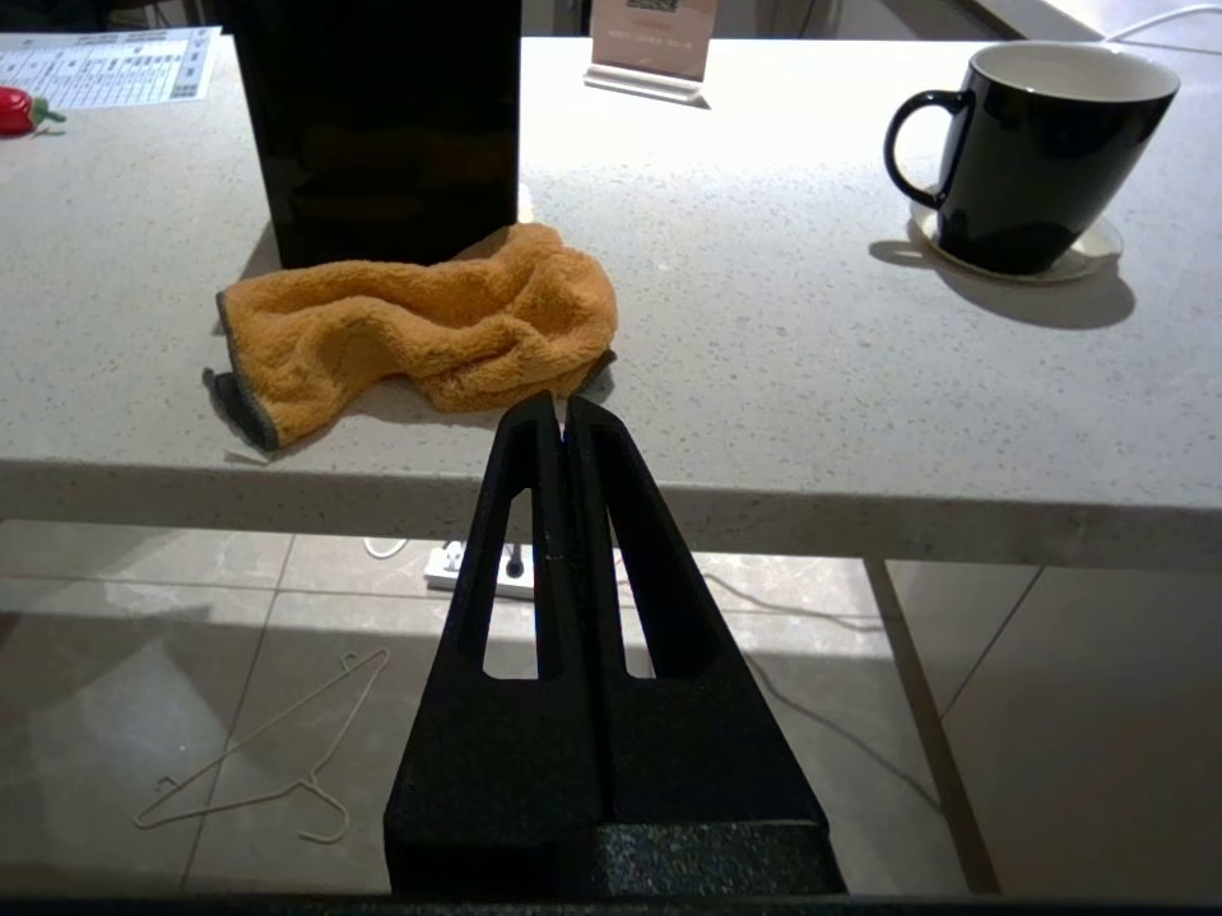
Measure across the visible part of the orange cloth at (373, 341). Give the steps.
Physical size ≈ 17.0 cm
Edges: (233, 368), (615, 297)
Apparent size = √((615 − 233)² + (368 − 297)²) = 389 px
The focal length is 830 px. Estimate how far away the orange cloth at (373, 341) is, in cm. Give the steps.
Distance from the camera = focal length × physical size / apparent size = 830 × 17.0 / 389 = 36.3 cm
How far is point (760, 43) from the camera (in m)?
0.764
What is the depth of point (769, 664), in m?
1.387
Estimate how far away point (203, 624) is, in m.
1.481
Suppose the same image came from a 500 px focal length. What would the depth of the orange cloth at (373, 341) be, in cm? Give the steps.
Distance from the camera = focal length × physical size / apparent size = 500 × 17.0 / 389 = 21.9 cm
